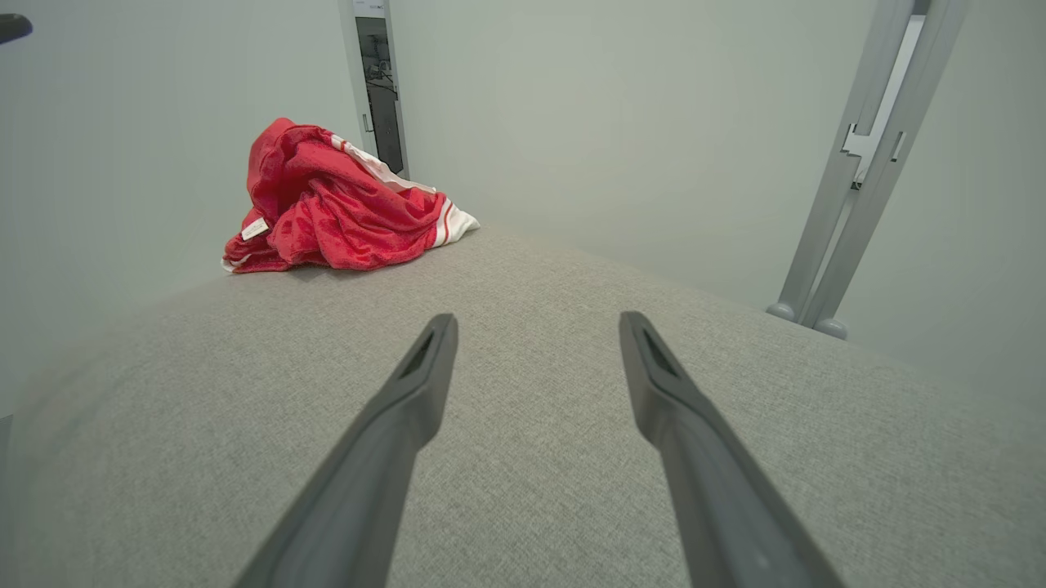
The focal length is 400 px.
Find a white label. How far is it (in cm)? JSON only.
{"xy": [256, 227], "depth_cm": 42.1}
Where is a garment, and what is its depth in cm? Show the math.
Position in the image: (339, 215)
Edges: (249, 192), (445, 244)
Span in the image = √((445 − 249)² + (244 − 192)²) = 203 px
Actual span ≈ 20.9 cm
Distance = focal length × actual span ÷ span in the image = 400 × 20.9 ÷ 203 = 41.2 cm
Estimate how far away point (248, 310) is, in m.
0.356
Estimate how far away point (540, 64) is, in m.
0.751
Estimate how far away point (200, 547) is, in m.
0.184
